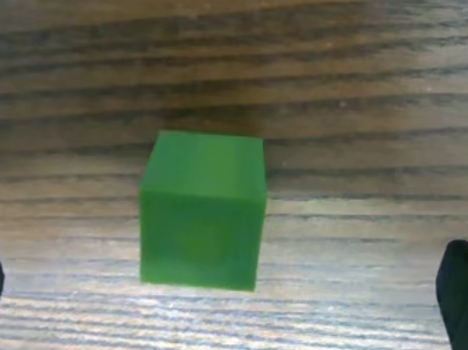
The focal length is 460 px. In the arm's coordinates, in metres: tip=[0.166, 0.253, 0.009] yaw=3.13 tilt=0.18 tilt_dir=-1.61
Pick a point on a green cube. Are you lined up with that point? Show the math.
Green cube: pixel (205, 210)
Where the gripper would land: (220, 257)
Error right in the image ~ -0.002 m
Error up in the image ~ 0.012 m
Image right, in the arm's axes = (cos(yaw), sin(yaw)) = (cos(3.13), sin(3.13)) = (-1.000, 0.012)
Image up, in the arm's axes = (-sin(yaw), cos(yaw)) = (-0.012, -1.000)
Move = error right * image right + error up * image up = -0.002 * (-1.000, 0.012) + 0.012 * (-0.012, -1.000) = (0.002, -0.012) m
Target = tip + move = (0.166, 0.253) + (0.002, -0.012) = (0.168, 0.241) m
Length of the move = sqrt(0.002**2 + (-0.012)**2) = 0.012 m
Lined up (within 0.02 m)? 0.012 < 0.02, so yes
